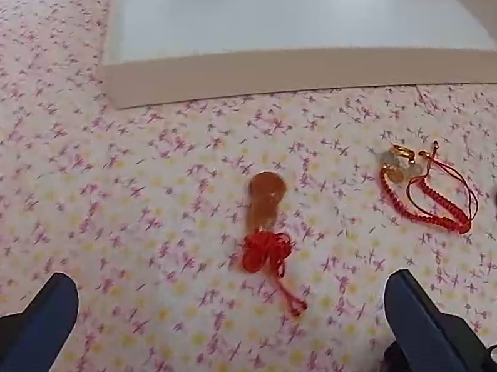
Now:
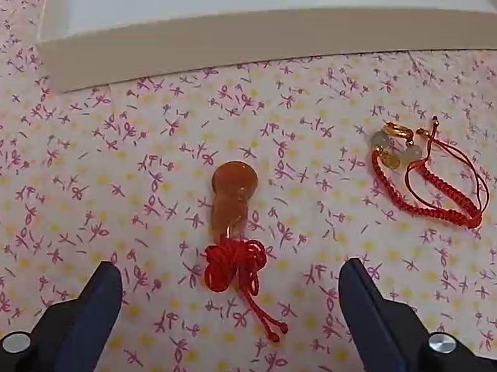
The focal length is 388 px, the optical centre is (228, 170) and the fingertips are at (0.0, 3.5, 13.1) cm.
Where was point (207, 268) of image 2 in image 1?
[244, 255]
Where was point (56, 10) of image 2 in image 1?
[114, 38]
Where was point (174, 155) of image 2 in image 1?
[217, 165]
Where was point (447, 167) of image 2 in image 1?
[444, 184]
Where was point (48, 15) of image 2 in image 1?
[109, 42]
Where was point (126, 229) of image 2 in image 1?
[177, 222]
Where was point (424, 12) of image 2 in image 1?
[429, 51]
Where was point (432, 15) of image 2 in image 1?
[437, 54]
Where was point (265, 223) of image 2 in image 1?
[290, 222]
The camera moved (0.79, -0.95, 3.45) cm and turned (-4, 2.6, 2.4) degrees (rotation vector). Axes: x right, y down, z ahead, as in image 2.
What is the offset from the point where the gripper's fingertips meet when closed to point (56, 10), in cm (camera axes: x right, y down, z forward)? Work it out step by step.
Same point in image 1: (114, 38)
Lens distortion: too large to triangulate
Depth by eye ≈ 17.9 cm
Right of the camera ≈ -9.1 cm
Down from the camera ≈ -8.5 cm
From the fingertips = (right, down, depth) − fingertips = (-9.1, -8.5, 17.9) − (0.0, 3.5, 13.1) = (-9.1, -12.0, 4.8) cm
Is that point where the fingertips would close? no
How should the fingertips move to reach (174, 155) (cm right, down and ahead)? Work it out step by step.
Same point in image 1: (217, 165)
Lens distortion: small
Without the rotation = (217, 165) rotated by (4, -2.6, -2.4) degrees = (199, 139)
Disparity in x = 199 − 174 = 25 px
Pixels from centre = 199 − 228 = -29 px
Depth = (focal length × move right − pixels from centre × move ahead) ÷ disparity = (388 × 0.79 − (-29) × 3.45) ÷ 25 = (306.52 − (-100.05)) ÷ 25 = 406.57 ÷ 25 = 16.3 cm
Right of the camera = (x − centre x) × depth ÷ focal length = (174 − 228) × 16.3 ÷ 388 = -2.3 cm
Down from the camera = (y − centre y) × depth ÷ focal length = (155 − 170) × 16.3 ÷ 388 = -0.6 cm
From the fingertips = (right, down, depth) − fingertips = (-2.3, -0.6, 16.3) − (0.0, 3.5, 13.1) = (-2.3, -4.1, 3.2) cm
Is that point where the fingertips would close? no
